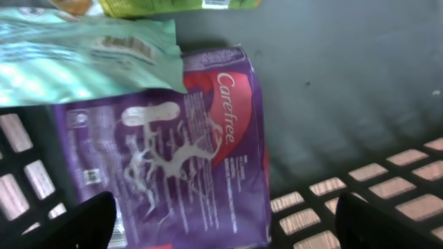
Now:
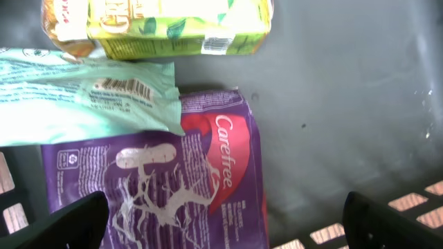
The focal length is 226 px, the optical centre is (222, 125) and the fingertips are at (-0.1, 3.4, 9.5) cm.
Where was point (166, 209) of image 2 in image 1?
[172, 162]
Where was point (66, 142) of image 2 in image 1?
[73, 101]
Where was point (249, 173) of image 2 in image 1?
[251, 130]
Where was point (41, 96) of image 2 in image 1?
[42, 55]
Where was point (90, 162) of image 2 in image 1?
[98, 121]
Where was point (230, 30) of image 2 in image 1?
out of view
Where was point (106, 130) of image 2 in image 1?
[109, 89]
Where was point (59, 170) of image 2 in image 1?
[70, 129]
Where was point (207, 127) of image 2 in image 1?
[209, 85]
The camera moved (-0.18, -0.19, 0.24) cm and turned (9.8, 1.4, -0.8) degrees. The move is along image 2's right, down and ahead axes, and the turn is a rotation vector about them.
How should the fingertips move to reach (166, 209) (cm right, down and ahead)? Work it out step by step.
In image 1: (172, 162)
Lens distortion: small
With the camera's turn undone = (172, 162) rotated by (-9.8, -1.4, 0.8) degrees = (163, 203)
Parallax in y = 203 − 209 = -6 px, too small to triangulate
Depth ≈ 11.1 cm
Right of the camera = (x − centre x) × depth ÷ focal length = (166 − 222) × 11.1 ÷ 226 = -2.8 cm
Down from the camera = (y − centre y) × depth ÷ focal length = (209 − 125) × 11.1 ÷ 226 = 4.1 cm
From the fingertips = (right, down, depth) − fingertips = (-2.8, 4.1, 11.1) − (-0.1, 3.4, 9.5) = (-2.7, 0.7, 1.6) cm
Would closing now pinch that exact spot? maybe
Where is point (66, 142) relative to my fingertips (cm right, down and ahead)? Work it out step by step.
In image 1: (73, 101)
Lens distortion: small
With the camera's turn undone = (73, 101) rotated by (-9.8, -1.4, 0.8) degrees = (66, 138)
Parallax in y = 138 − 142 = -4 px, too small to triangulate
Depth ≈ 11.5 cm
Right of the camera = (x − centre x) × depth ÷ focal length = (66 − 222) × 11.5 ÷ 226 = -7.9 cm
Down from the camera = (y − centre y) × depth ÷ focal length = (142 − 125) × 11.5 ÷ 226 = 0.9 cm
From the fingertips = (right, down, depth) − fingertips = (-7.9, 0.9, 11.5) − (-0.1, 3.4, 9.5) = (-7.8, -2.5, 2.0) cm
Would closing now pinch that exact spot? no
